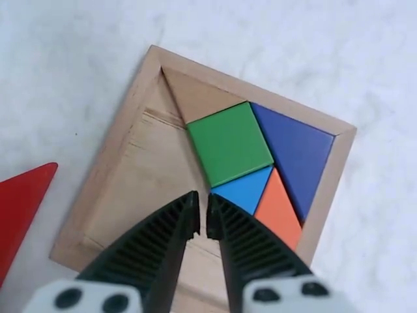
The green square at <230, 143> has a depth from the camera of 14.6cm.
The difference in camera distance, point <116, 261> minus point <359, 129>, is -7.0cm.
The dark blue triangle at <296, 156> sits 14.5cm from the camera.
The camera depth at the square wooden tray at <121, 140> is 15.0cm.
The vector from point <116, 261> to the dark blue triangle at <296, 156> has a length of 9.6cm.
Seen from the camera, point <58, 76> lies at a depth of 15.8cm.
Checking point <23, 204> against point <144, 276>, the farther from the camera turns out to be point <23, 204>.
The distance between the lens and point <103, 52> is 16.0cm.
